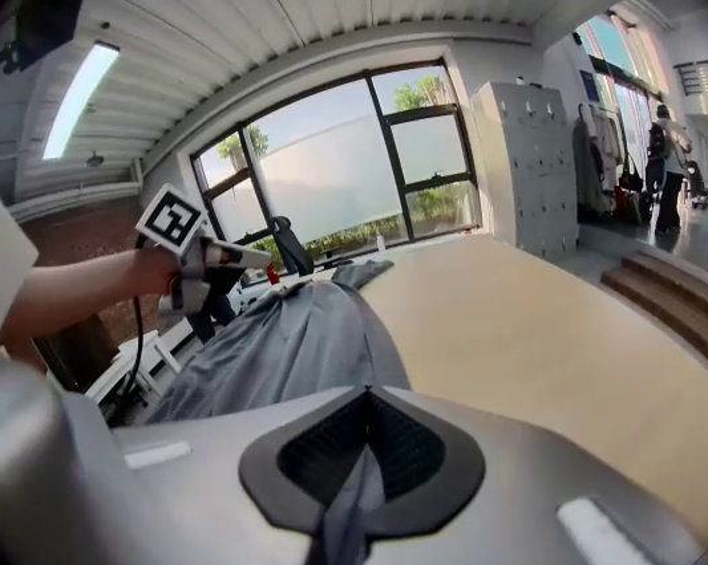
Point to any garment, then give the depth in m.
278,346, 0.4 meters
the camera and point 198,332 less than 3 meters apart? Answer yes or no.
yes
